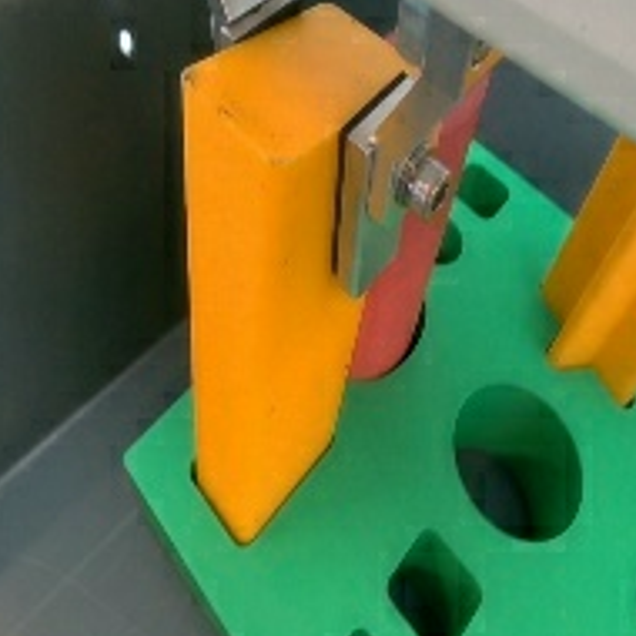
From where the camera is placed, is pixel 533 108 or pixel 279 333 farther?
pixel 533 108

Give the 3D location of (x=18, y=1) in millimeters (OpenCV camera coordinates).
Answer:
(-113, -90, 188)

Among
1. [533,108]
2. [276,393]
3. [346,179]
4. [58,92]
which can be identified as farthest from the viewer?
[533,108]

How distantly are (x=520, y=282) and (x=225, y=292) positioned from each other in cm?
17.5

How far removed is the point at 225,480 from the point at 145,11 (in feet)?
0.516

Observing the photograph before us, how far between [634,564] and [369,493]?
0.327 feet

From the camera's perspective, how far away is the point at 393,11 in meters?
0.331

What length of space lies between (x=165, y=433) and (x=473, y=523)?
0.123 meters

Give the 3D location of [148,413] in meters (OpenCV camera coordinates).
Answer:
(-0.087, 0.037, 0.264)

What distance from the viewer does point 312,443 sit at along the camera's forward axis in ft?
0.637

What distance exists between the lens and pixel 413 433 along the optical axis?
216 millimetres

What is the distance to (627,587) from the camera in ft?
0.645

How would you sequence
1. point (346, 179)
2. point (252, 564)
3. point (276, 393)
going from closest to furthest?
1. point (346, 179)
2. point (276, 393)
3. point (252, 564)

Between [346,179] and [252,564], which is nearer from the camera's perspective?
[346,179]

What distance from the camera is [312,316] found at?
0.144 metres

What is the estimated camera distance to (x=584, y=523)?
0.206 metres

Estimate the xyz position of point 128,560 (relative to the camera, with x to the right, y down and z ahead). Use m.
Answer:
(-0.086, 0.083, 0.232)

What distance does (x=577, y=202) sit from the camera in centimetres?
31.8

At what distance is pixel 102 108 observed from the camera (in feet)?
0.735

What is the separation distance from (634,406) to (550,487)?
0.142ft

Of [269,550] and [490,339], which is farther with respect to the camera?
[490,339]

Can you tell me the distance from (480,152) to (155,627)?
24.6 cm

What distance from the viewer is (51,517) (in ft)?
0.778
